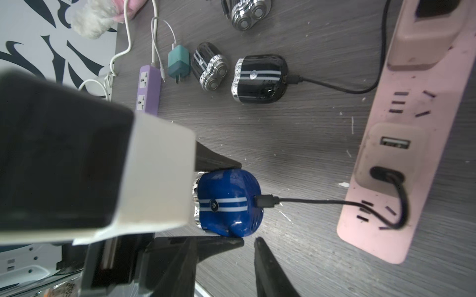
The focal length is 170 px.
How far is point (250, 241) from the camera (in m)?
0.237
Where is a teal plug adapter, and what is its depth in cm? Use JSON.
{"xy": [179, 55], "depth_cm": 31.7}
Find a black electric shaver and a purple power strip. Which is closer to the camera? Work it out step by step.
Black electric shaver: pixel (258, 86), depth ≈ 20.5 cm
Purple power strip: pixel (149, 74), depth ≈ 37.9 cm
Depths: 20.5 < 37.9
Closer: black electric shaver
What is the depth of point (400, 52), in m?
0.111
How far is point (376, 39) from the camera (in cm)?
16.1
